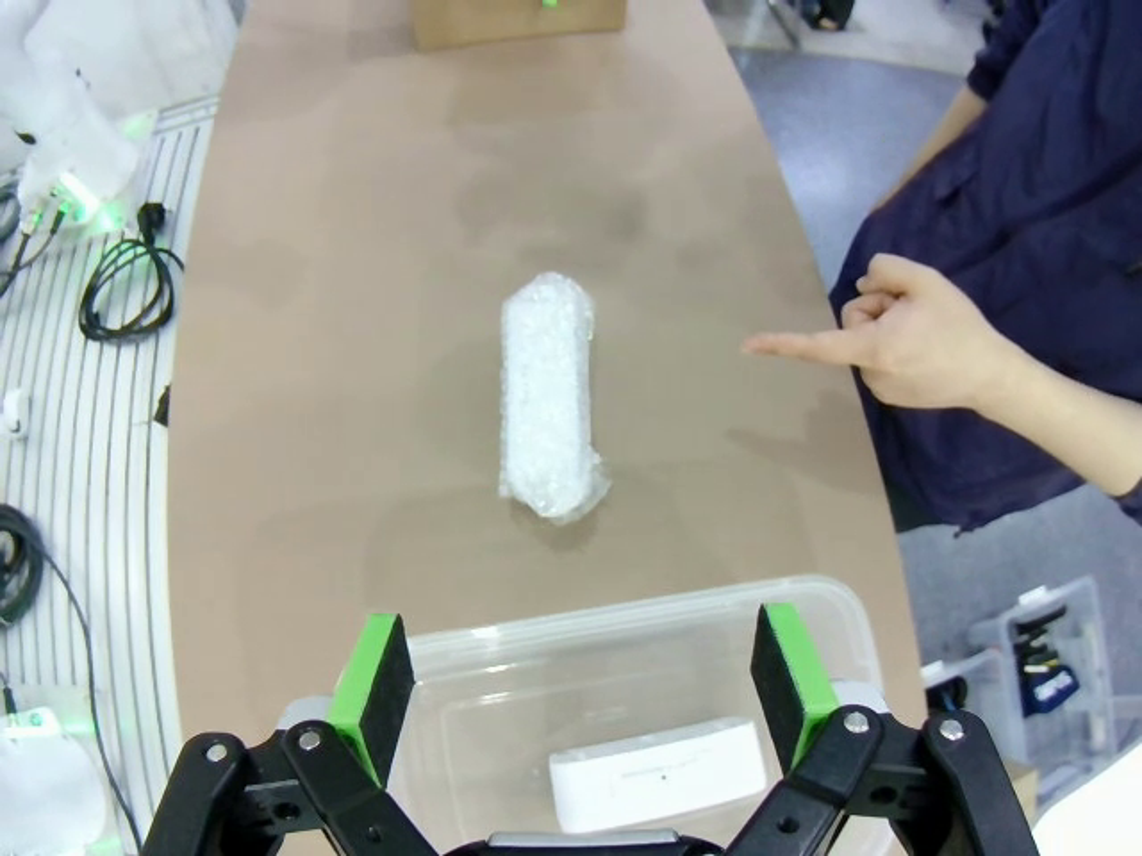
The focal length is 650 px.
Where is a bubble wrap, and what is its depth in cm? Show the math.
Location: (548, 462)
Edge pixels: (502, 398), (589, 398)
Size in the image = 589 - 502 = 87 px
True size: about 5.9 cm
Depth = focal length * true size / size in the image = 650 * 5.9 / 87 = 44.1 cm
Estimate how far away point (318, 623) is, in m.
0.452
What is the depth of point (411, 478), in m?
0.490
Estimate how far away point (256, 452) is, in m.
0.490
